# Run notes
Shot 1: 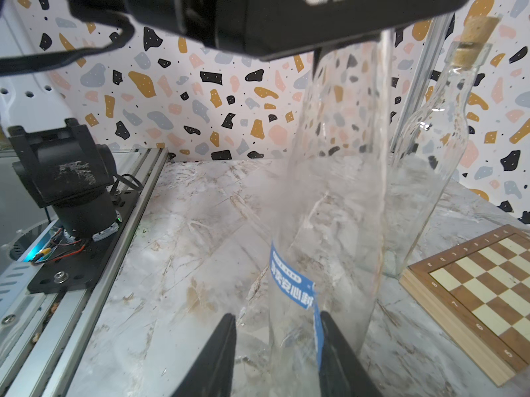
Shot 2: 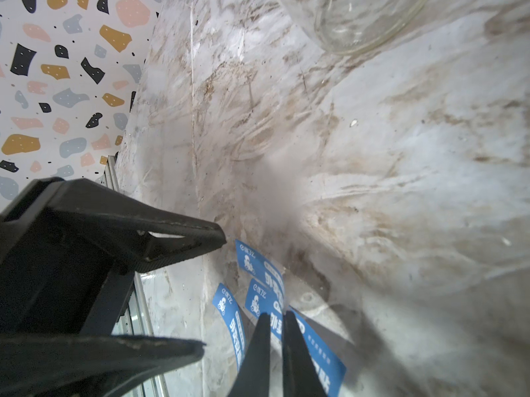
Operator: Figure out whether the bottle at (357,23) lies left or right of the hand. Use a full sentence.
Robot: The side of the gripper that the bottle at (357,23) is on is the right.
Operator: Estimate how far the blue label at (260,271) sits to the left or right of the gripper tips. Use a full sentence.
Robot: The lateral shift required before the jaws line up with the blue label at (260,271) is 11 mm left.
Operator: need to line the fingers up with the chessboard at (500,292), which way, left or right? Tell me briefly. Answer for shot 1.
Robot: The chessboard at (500,292) lies to the gripper's right.
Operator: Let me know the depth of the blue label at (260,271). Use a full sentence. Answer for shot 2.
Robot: The camera is separated from the blue label at (260,271) by 147 mm.
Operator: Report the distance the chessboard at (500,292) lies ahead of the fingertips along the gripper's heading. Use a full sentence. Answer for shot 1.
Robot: Along where the gripper points, the separation between its tips and the chessboard at (500,292) is 129 mm.
